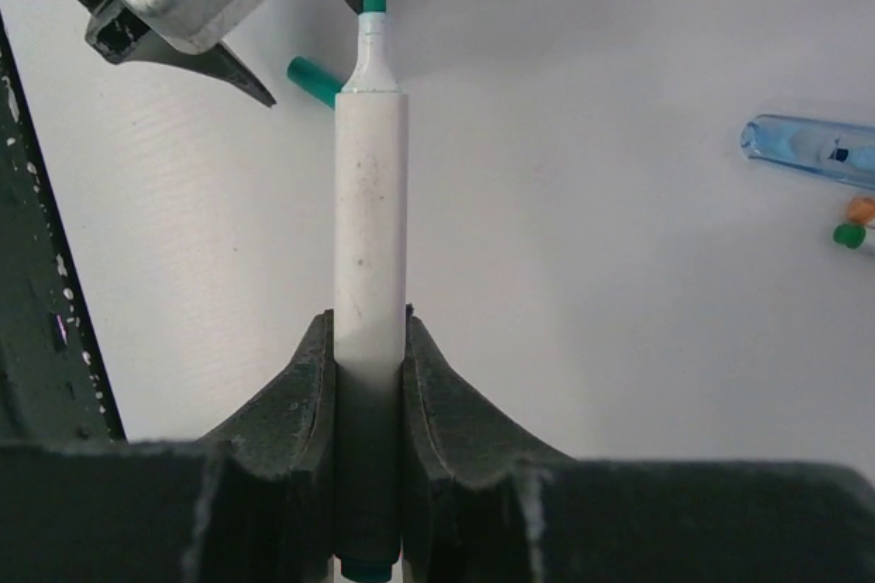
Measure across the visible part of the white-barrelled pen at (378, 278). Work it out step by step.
Physical span ≈ 1.2 cm
Endpoints: (334, 278), (405, 279)
Apparent span = √((405 - 334)² + (279 - 278)²) = 71 px
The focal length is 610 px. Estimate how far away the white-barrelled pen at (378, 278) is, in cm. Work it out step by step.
Depth = focal length · physical span / apparent span = 610 · 1.2 / 71 = 10.3 cm
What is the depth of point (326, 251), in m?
0.292
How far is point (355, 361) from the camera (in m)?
0.107
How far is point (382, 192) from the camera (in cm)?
10.3
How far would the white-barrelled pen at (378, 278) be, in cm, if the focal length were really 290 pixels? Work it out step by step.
Depth = focal length · physical span / apparent span = 290 · 1.2 / 71 = 4.9 cm
